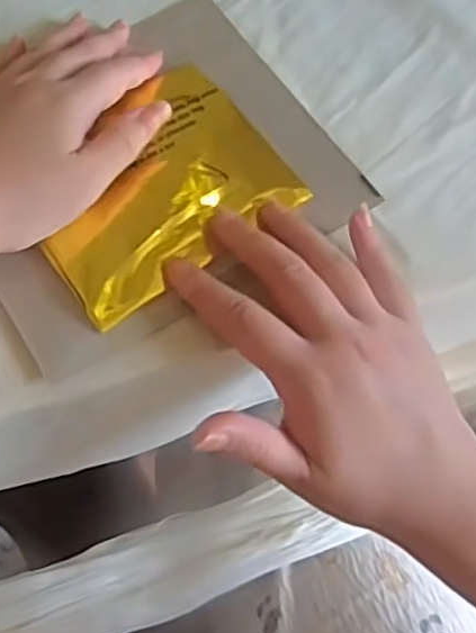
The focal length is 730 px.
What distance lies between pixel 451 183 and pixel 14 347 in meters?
0.241

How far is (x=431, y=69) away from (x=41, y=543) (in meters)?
0.682

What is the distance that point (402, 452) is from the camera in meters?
0.327

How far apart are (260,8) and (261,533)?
34.4cm

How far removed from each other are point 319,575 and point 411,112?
0.313 meters

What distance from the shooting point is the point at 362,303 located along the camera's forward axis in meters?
0.345

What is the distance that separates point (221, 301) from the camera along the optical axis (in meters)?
0.333

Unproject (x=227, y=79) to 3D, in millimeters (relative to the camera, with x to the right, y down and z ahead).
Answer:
(-6, -130, 396)

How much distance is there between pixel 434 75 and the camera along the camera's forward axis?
43.0 centimetres

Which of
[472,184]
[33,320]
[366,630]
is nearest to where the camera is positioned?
[33,320]

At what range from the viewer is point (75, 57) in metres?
0.359

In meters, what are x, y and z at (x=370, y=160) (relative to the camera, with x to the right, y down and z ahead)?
(0.068, -0.084, 0.399)

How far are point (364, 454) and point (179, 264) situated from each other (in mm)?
116

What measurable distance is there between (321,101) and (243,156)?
6.6cm

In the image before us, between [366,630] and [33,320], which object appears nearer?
[33,320]

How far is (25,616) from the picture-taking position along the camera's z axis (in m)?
0.485

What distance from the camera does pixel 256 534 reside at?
52.4 cm

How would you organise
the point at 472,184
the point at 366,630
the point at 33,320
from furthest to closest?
1. the point at 366,630
2. the point at 472,184
3. the point at 33,320

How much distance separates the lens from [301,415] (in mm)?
327

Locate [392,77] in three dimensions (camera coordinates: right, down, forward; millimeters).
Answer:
(85, -136, 424)

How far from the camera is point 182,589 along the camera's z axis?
0.521 metres

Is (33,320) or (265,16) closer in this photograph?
(33,320)
